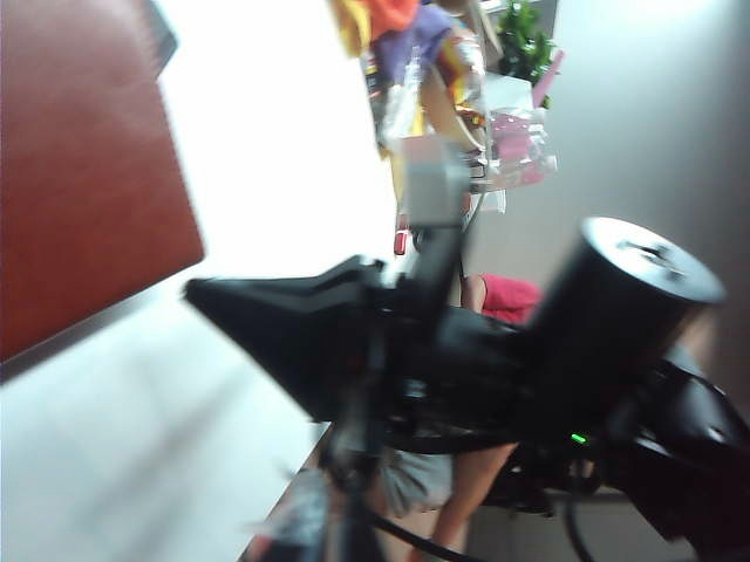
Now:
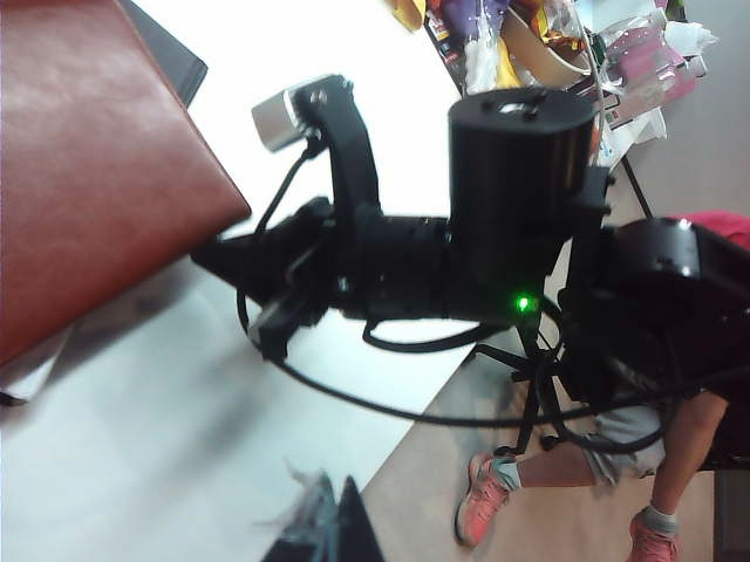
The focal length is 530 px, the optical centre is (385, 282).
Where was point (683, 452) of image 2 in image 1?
[467, 492]
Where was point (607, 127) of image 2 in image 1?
[473, 195]
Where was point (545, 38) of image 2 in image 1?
[459, 106]
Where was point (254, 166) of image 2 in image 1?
[196, 167]
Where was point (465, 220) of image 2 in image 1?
moved
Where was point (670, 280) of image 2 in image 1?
moved
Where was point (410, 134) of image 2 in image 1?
[334, 163]
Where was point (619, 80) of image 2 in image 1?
[498, 160]
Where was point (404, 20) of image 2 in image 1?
[346, 44]
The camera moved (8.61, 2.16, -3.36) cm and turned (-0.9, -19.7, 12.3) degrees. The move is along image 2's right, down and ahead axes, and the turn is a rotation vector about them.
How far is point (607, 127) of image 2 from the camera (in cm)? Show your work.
Match in image 1: (473, 195)
Lens distortion: small
With the camera's turn undone = (473, 195) rotated by (0.9, 19.7, -12.3) degrees = (654, 135)
Disparity in x = 654 − 607 = 47 px
Pixels from centre = 654 − 385 = 269 px
Depth = (focal length × move right − pixels from centre × move ahead) ÷ disparity = (530 × 8.61 − 269 × (-3.36)) ÷ 47 = (4563.3 − (-903.84)) ÷ 47 = 5467.14 ÷ 47 = 116.3 cm
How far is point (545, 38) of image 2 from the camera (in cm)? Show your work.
Match in image 1: (459, 106)
Lens distortion: small
With the camera's turn undone = (459, 106) rotated by (0.9, 19.7, -12.3) degrees = (615, 44)
Disparity in x = 615 − 545 = 70 px
Pixels from centre = 615 − 385 = 230 px
Depth = (focal length × move right − pixels from centre × move ahead) ÷ disparity = (530 × 8.61 − 230 × (-3.36)) ÷ 70 = (4563.3 − (-772.8)) ÷ 70 = 5336.1 ÷ 70 = 76.2 cm
